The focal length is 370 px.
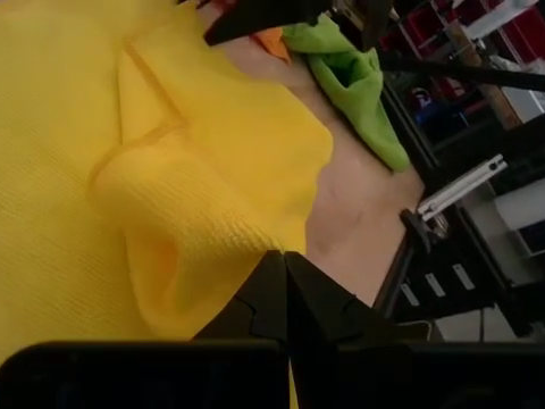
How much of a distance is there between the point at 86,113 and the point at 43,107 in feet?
0.064

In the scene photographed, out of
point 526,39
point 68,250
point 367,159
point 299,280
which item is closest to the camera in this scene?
point 299,280

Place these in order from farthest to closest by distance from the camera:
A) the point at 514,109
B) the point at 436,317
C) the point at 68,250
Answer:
1. the point at 514,109
2. the point at 436,317
3. the point at 68,250

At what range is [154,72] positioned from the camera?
0.209 metres

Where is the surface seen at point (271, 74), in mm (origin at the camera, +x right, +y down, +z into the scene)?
(-1, -124, 351)

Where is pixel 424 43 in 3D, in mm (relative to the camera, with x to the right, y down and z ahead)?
(1150, -1224, 2865)

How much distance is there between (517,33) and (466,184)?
2992 millimetres

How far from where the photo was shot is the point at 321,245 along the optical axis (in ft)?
0.923

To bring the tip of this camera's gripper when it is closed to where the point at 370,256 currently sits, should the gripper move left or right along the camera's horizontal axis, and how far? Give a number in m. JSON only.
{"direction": "right", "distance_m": 0.085}

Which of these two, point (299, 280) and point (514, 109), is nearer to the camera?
point (299, 280)

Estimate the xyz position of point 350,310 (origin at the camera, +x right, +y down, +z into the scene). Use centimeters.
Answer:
(1.4, 2.0, 6.9)

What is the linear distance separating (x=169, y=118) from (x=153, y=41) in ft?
0.194

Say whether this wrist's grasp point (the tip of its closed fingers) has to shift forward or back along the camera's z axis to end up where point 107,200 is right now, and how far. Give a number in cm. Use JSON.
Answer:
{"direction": "forward", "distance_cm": 4.0}

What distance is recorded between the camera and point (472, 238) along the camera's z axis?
1.914 feet

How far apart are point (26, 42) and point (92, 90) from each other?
0.107ft

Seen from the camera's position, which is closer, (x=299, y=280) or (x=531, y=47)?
(x=299, y=280)

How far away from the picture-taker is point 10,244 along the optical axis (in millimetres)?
122

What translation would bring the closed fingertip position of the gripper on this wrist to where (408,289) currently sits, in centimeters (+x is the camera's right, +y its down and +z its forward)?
(23.0, 12.7, 53.8)

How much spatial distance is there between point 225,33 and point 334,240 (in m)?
0.174

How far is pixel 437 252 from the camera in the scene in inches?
24.00

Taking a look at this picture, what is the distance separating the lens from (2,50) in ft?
0.488

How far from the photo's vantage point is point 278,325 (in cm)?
6.3

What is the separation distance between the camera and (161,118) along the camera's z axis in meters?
0.200

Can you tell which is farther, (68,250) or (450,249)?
(450,249)

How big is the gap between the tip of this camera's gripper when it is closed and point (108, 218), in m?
0.086

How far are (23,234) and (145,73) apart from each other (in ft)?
0.391

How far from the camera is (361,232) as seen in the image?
346 mm
